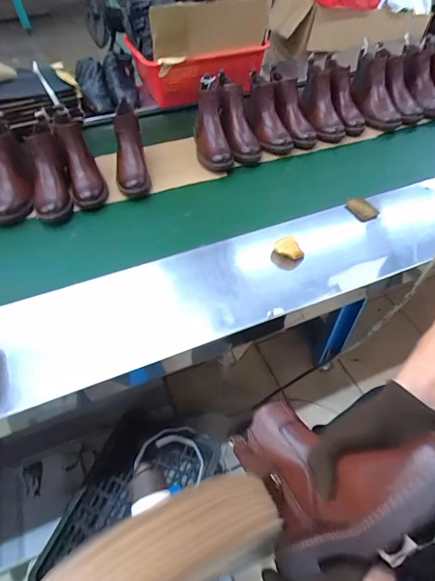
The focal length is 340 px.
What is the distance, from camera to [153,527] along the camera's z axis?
280 millimetres

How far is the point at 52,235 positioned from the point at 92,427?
729 millimetres

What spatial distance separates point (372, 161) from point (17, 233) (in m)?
1.052

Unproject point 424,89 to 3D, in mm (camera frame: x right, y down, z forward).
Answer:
(670, -649, 1115)

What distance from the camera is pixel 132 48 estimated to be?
1124 millimetres

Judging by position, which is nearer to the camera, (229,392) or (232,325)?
(232,325)

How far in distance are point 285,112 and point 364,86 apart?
29.9 centimetres

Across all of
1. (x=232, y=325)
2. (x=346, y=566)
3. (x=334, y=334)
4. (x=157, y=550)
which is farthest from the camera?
(x=334, y=334)

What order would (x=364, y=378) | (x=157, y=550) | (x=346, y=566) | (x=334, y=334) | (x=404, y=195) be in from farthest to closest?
(x=364, y=378), (x=334, y=334), (x=404, y=195), (x=346, y=566), (x=157, y=550)

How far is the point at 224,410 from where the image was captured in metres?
1.313

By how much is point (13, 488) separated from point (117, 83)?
4.413ft

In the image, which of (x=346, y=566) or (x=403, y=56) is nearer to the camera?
(x=346, y=566)

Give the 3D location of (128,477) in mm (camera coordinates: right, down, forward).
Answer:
(-245, 514, 946)

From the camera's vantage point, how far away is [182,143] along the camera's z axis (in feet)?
3.497

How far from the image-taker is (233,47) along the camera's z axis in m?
1.088

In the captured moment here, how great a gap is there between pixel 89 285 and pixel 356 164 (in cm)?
89.6

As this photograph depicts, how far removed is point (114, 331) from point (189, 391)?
78.7cm

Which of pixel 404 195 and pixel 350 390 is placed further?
pixel 350 390

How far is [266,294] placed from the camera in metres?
0.690

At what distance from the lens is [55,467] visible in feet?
3.751

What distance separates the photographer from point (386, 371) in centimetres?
135.5

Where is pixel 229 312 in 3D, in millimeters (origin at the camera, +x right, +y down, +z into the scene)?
(23, 41, 647)

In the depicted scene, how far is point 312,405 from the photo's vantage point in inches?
49.91
